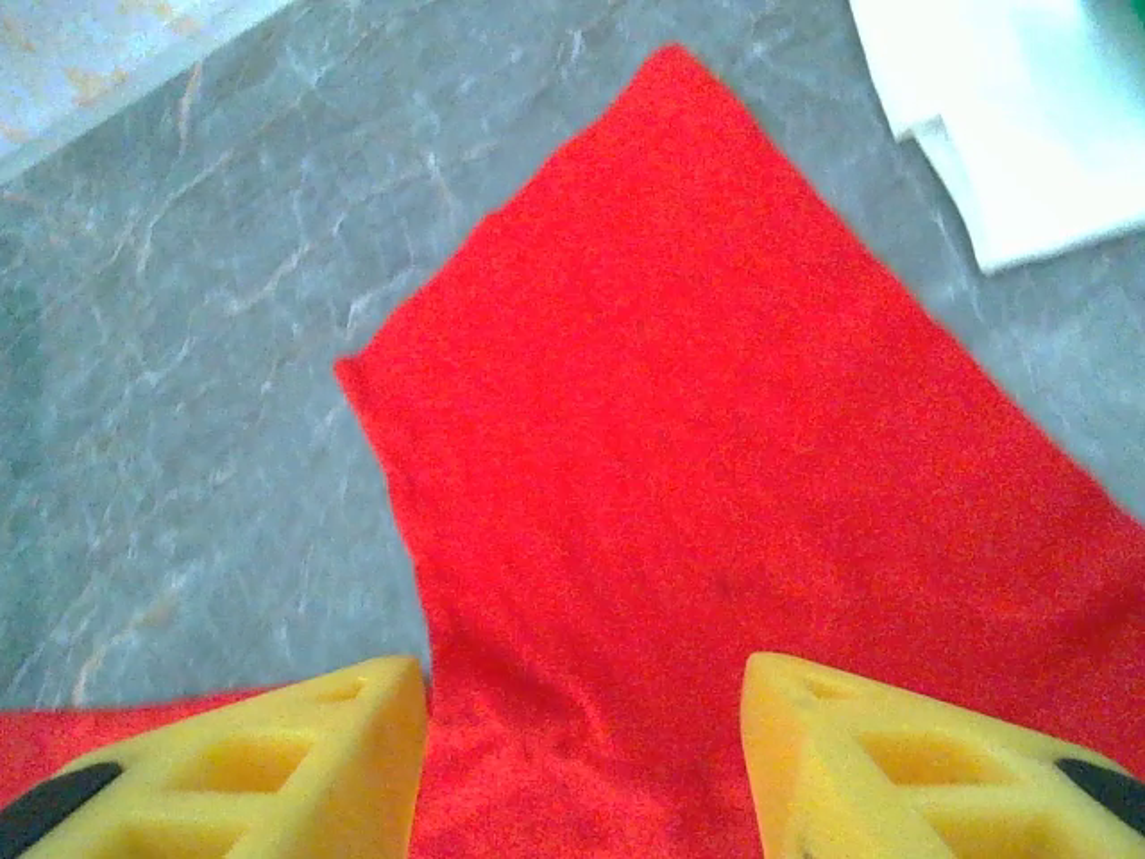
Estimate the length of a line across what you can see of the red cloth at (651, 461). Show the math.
True span ≈ 19.3 cm
Edge pixels: (393, 503), (1010, 404)
Span in the image = √((1010 − 393)² + (503 − 404)²) = 625 px
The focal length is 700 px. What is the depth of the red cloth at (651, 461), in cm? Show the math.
Distance = focal length × true span ÷ span in the image = 700 × 19.3 ÷ 625 = 21.6 cm
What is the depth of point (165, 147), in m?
0.331
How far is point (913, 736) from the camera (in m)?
0.070
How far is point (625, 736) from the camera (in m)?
0.205
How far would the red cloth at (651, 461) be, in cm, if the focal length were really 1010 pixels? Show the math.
Distance = focal length × true span ÷ span in the image = 1010 × 19.3 ÷ 625 = 31.2 cm
